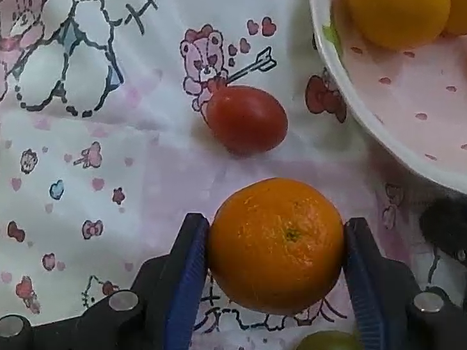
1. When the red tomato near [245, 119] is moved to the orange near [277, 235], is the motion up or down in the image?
down
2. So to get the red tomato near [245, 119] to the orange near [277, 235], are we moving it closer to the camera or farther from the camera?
closer
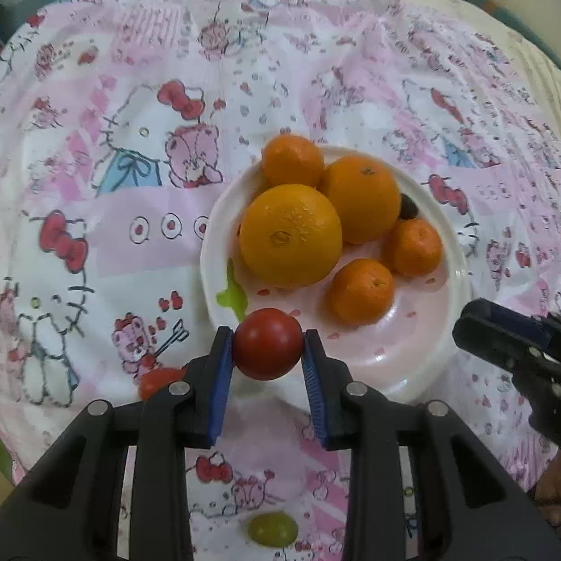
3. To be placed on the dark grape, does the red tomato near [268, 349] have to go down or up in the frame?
up
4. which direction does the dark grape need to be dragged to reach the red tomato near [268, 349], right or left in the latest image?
left
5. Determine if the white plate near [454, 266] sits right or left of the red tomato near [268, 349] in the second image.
right
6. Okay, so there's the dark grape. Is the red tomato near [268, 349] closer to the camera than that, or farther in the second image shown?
closer
